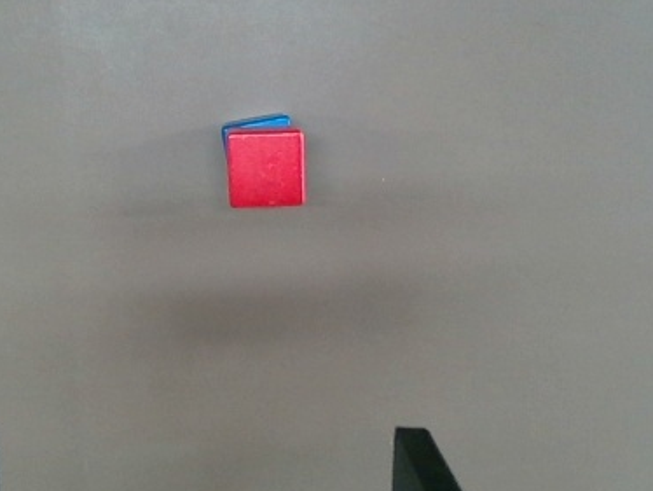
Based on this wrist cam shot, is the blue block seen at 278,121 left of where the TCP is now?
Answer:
nope
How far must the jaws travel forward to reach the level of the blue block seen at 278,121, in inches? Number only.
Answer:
12.9
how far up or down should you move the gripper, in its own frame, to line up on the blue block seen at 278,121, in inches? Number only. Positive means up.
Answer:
2.9
